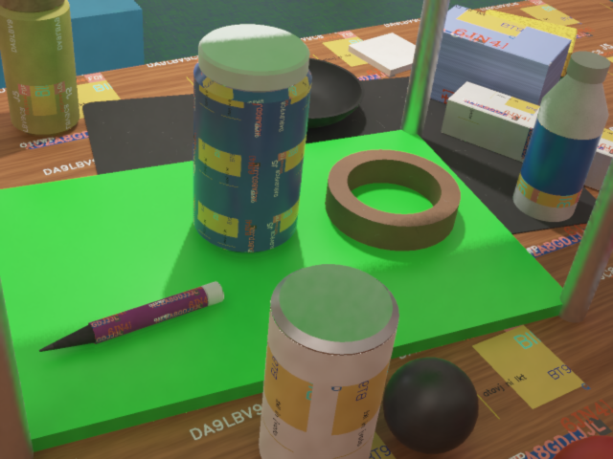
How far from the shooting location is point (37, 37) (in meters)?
0.669

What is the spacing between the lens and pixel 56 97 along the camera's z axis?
70.8 cm

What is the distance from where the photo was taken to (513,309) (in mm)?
586

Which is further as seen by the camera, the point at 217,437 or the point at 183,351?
the point at 183,351

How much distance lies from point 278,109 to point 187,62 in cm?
36.8

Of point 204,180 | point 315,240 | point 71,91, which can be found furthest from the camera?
point 71,91

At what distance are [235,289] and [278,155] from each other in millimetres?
100

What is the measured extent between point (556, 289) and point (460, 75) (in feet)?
0.957

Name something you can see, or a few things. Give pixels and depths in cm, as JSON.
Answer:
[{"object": "ball", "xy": [430, 405], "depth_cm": 46.1}, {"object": "jar", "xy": [249, 136], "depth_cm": 53.9}]

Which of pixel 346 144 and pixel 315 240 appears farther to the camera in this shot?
pixel 346 144

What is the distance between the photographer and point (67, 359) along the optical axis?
20.16 inches

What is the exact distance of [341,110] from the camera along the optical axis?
0.798 meters

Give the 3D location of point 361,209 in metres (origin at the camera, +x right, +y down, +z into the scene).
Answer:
(0.042, -0.015, 0.624)

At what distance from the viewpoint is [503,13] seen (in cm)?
95.3

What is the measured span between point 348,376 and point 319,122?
386 millimetres

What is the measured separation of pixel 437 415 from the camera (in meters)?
0.460

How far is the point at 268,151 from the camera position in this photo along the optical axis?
0.550 metres

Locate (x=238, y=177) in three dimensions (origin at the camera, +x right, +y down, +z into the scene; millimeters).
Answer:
(-47, -36, 560)
